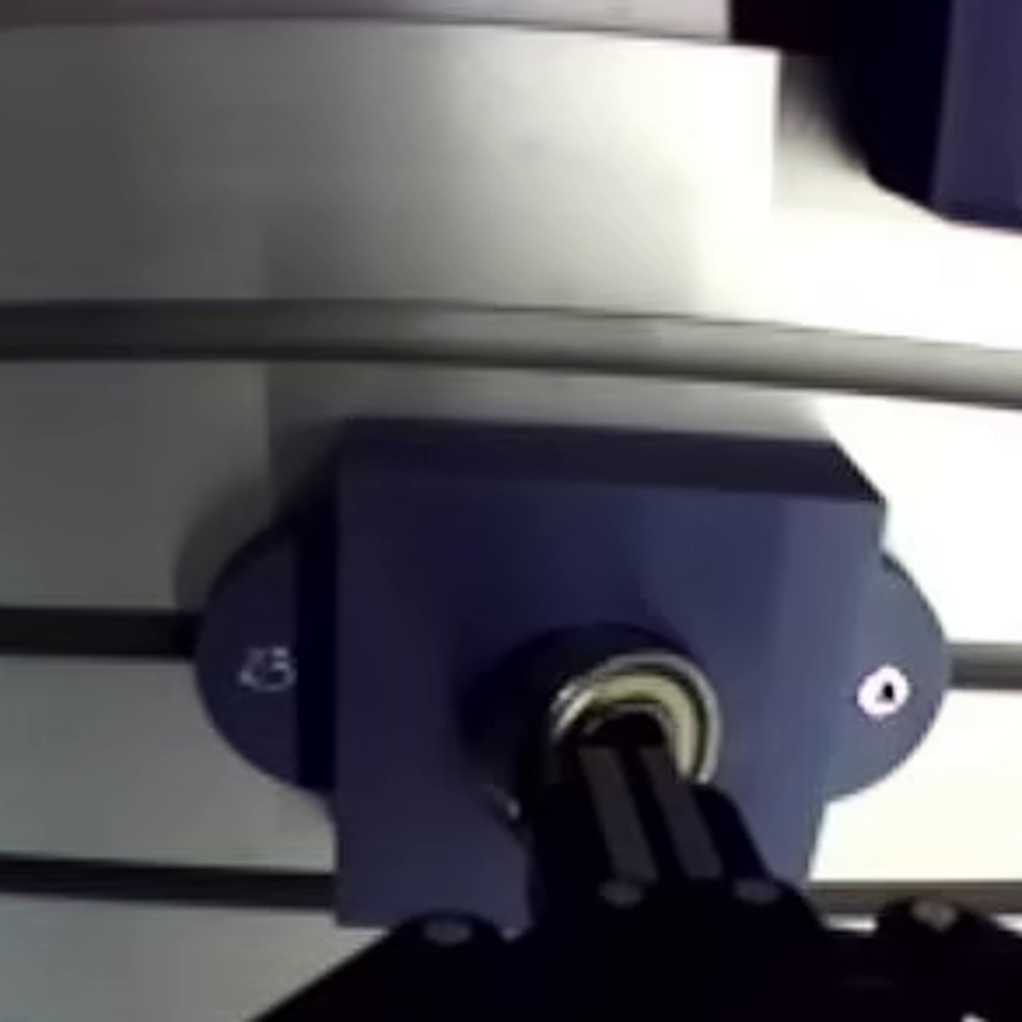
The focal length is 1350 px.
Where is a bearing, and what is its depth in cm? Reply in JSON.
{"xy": [621, 698], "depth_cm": 17.8}
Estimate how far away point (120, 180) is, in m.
0.18
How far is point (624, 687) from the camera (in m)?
0.18
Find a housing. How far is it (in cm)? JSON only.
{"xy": [586, 561], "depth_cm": 18.0}
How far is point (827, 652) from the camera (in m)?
0.18
